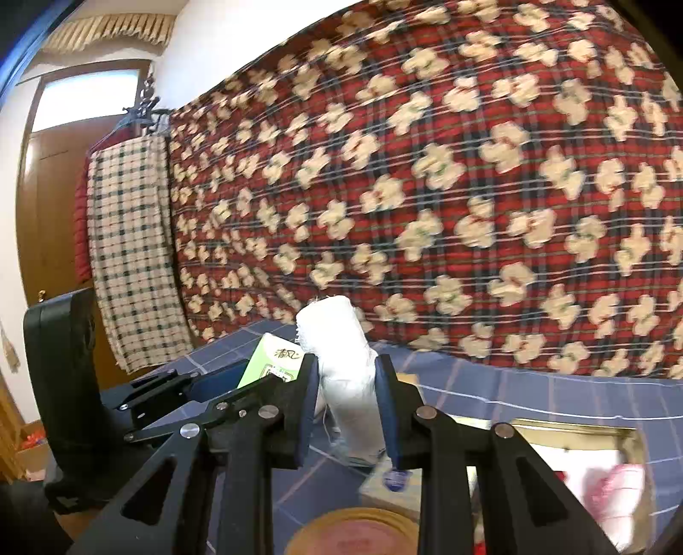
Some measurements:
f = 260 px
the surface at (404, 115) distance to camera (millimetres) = 347
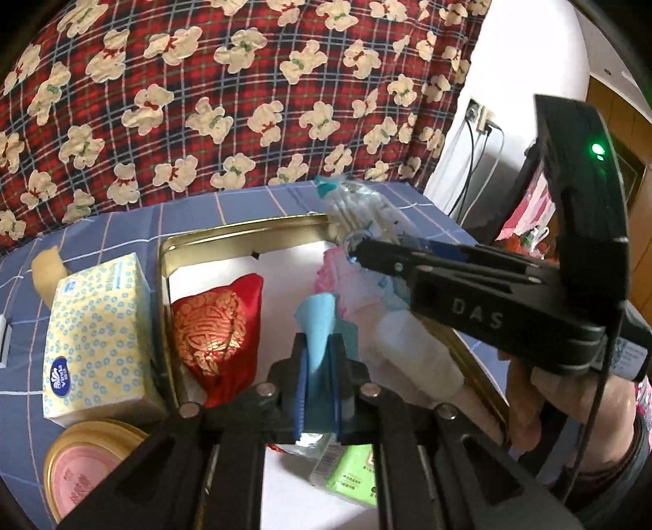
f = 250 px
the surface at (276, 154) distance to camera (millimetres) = 386
